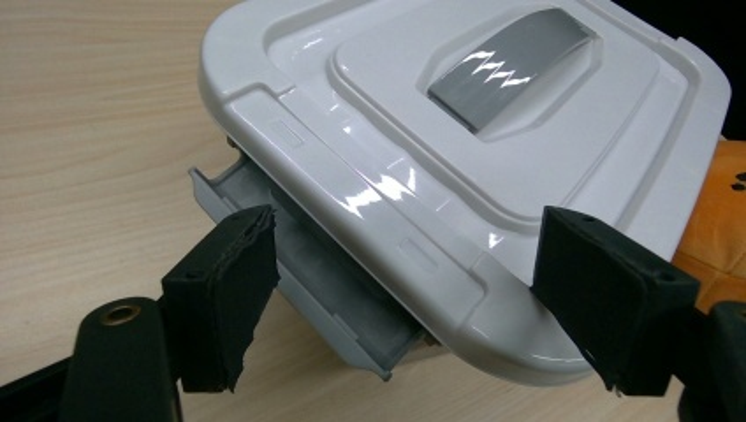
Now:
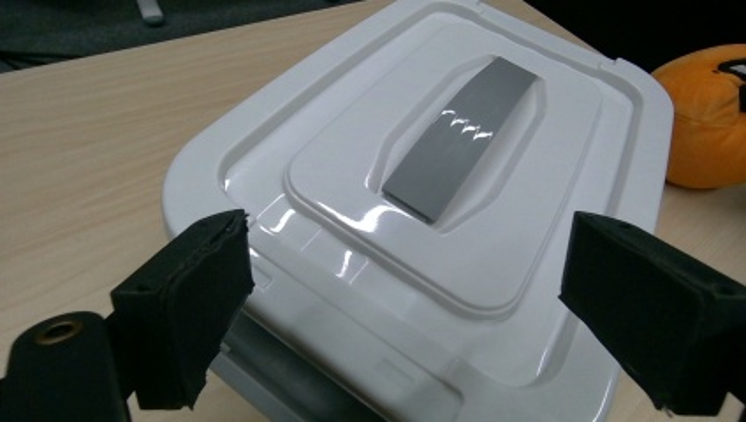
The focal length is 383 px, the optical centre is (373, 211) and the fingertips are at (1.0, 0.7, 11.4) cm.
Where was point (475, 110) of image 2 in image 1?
[526, 48]
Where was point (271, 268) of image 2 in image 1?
[307, 134]
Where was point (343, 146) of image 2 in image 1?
[395, 47]
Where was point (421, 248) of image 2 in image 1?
[462, 152]
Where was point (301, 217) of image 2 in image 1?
[341, 98]
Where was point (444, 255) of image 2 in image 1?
[484, 163]
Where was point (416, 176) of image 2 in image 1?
[463, 88]
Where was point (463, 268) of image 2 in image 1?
[503, 178]
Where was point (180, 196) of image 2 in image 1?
[222, 48]
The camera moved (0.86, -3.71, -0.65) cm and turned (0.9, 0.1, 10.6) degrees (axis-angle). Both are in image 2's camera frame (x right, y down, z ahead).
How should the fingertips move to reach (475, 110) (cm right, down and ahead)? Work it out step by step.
Match in image 1: (526, 48)
Lens distortion: small
With the camera's turn undone = (526, 48) rotated by (-0.9, -0.1, -10.6) degrees = (492, 30)
Shift in y = 30 - 110 = -80 px
Pixels from centre = 30 - 211 = -181 px
Depth = (focal length * move down - pixels from centre * move ahead) / shift = (383 * (-3.71) - (-181) * (-0.65)) / (-80) = (-1420.93 - 117.65) / (-80) = -1538.58 / (-80) = 19.2 cm
Right of the camera = (x - centre x) * depth / focal length = (475 - 373) * 19.2 / 383 = 5.1 cm
Down from the camera = (y - centre y) * depth / focal length = (110 - 211) * 19.2 / 383 = -5.1 cm
From the fingertips = (right, down, depth) - fingertips = (5.1, -5.1, 19.2) - (1.0, 0.7, 11.4) = (4.1, -5.8, 7.8) cm
Would closing now pinch that exact spot? no
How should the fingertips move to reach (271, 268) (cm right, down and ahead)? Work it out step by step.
Match in image 1: (307, 134)
Lens distortion: small
With the camera's turn undone = (307, 134) rotated by (-0.9, -0.1, -10.6) degrees = (294, 154)
Shift in y = 154 - 268 = -114 px
Pixels from centre = 154 - 211 = -57 px
Depth = (focal length * move down - pixels from centre * move ahead) / shift = (383 * (-3.71) - (-57) * (-0.65)) / (-114) = (-1420.93 - 37.05) / (-114) = -1457.98 / (-114) = 12.8 cm
Right of the camera = (x - centre x) * depth / focal length = (271 - 373) * 12.8 / 383 = -3.4 cm
Down from the camera = (y - centre y) * depth / focal length = (268 - 211) * 12.8 / 383 = 1.9 cm
From the fingertips = (right, down, depth) - fingertips = (-3.4, 1.9, 12.8) - (1.0, 0.7, 11.4) = (-4.4, 1.2, 1.4) cm
Would closing now pinch that exact spot? maybe
